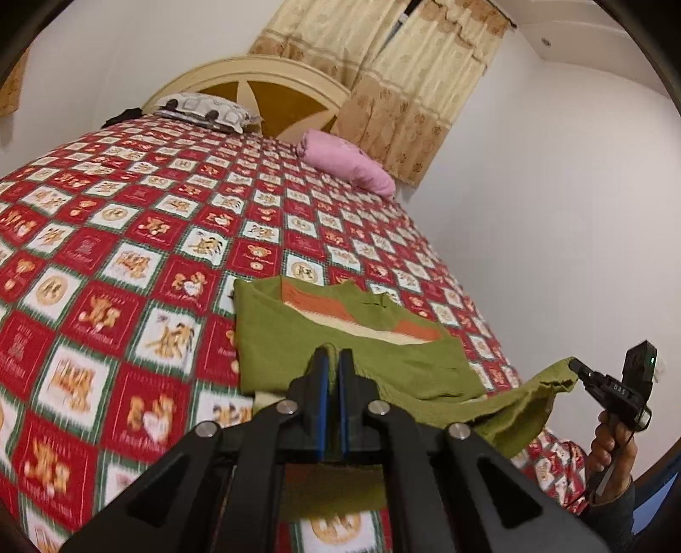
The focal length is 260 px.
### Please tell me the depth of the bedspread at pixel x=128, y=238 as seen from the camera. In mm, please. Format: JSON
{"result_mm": 311}

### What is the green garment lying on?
The green garment is lying on a bed with a red and white patterned cover.

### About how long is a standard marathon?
About 42 kilometres.

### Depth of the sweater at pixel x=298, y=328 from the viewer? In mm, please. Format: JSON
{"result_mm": 335}

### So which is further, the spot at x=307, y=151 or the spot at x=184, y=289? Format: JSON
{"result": "spot at x=307, y=151"}

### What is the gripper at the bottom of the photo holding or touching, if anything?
The black gripper at the bottom seems to be holding or touching part of the green garment.

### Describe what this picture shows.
A bed with a red and white checked cover has a green garment spread on it, with a black gripper in front and a hand-held black gripper pulling one sleeve on the right.

